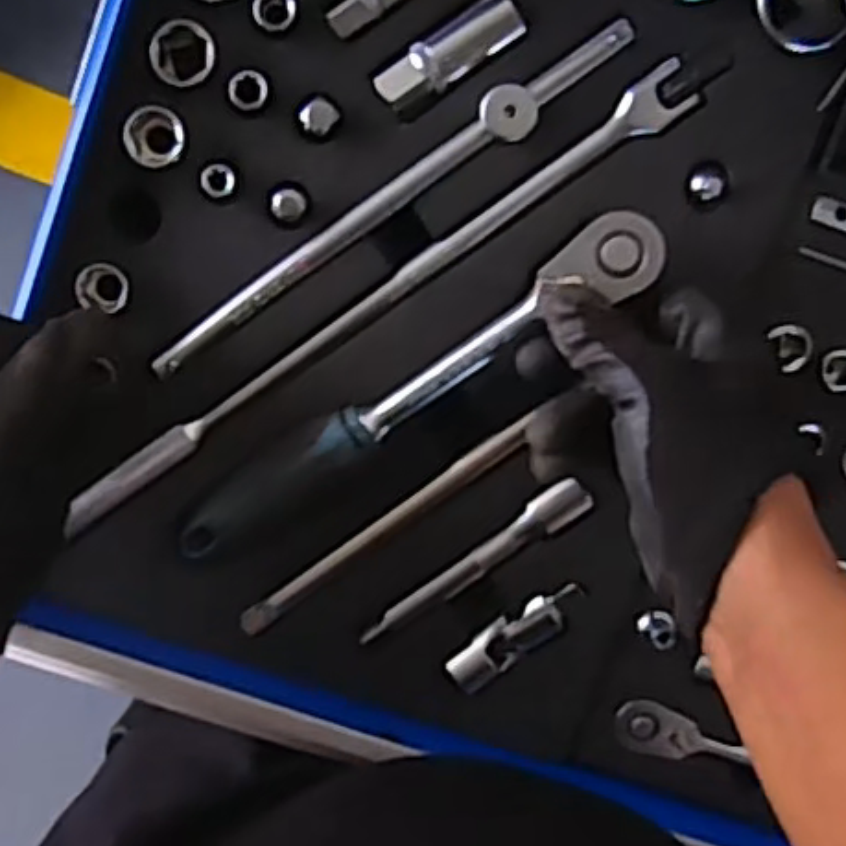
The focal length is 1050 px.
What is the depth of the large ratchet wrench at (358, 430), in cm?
44.5
